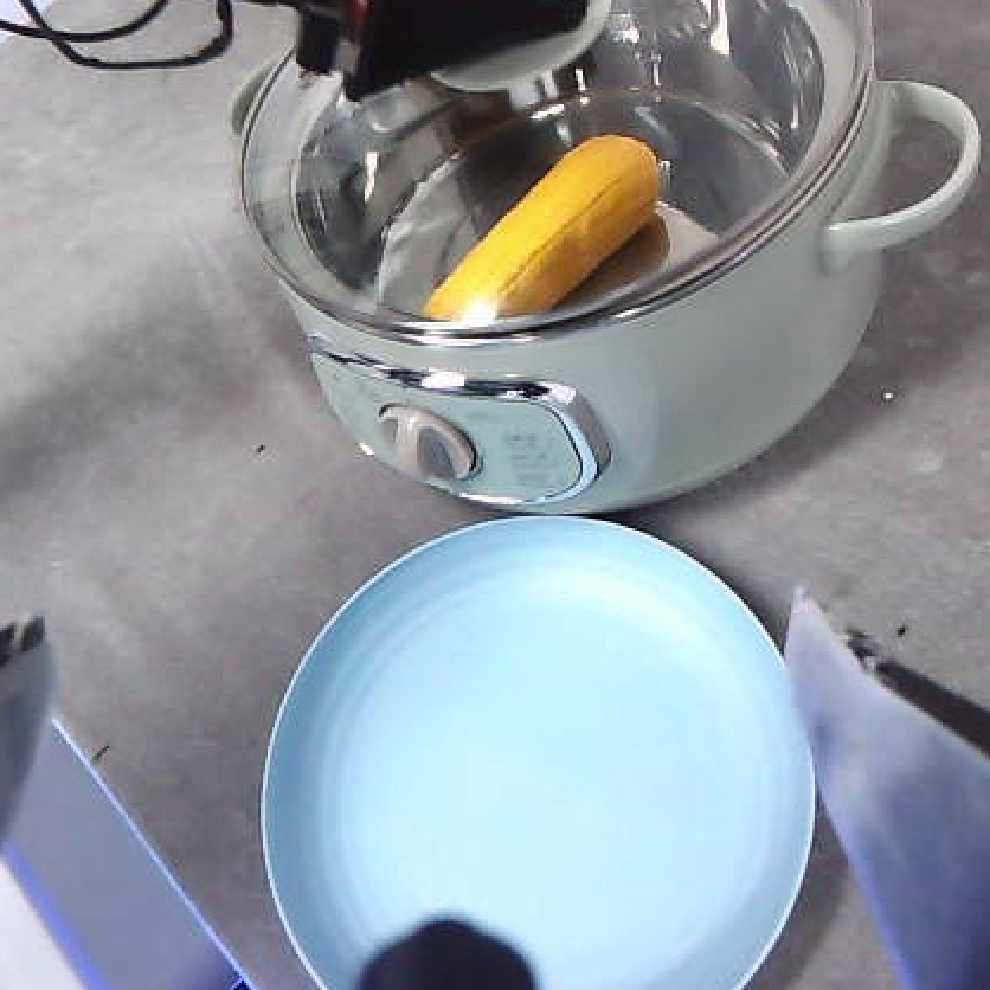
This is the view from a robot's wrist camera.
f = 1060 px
Q: Reading the objects left to right like words in a sentence, does the knob come before or after the corn?
A: Before.
Q: Turning the photo 90 degrees so its right edge becomes the bottom, would the corn be below or above the gripper?
A: Below.
Q: Would moving the lid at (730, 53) rightward in the camera view bring it horizontally closer to the knob?
A: No.
Q: To push the lid away from the gripper, which side of it should your hand go on, right or left, as seen from the camera?
A: Left.
Q: If this picture were rotated 90 degrees clockwise, which of the lid or the knob would be further left?
A: The knob.
Q: After mirroring the image top-to-bottom, which would appear higher, the corn or the knob?
A: The knob.
